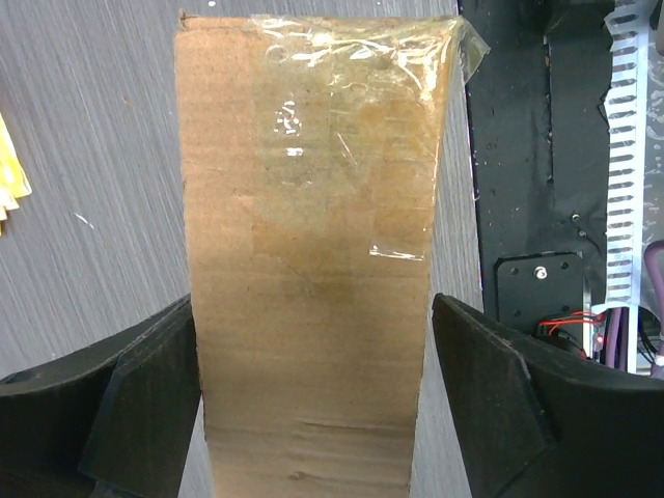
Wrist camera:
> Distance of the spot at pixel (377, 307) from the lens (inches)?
Roughly 4.1 inches.
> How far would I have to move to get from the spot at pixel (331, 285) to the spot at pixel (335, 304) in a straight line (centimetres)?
I'd say 0.5 centimetres.
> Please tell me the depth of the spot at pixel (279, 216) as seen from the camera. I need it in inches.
I'd say 3.9 inches.
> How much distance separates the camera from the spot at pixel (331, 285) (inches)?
4.1 inches.
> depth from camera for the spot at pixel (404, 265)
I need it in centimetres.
Around 10.0 centimetres.
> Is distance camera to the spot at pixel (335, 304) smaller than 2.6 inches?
no
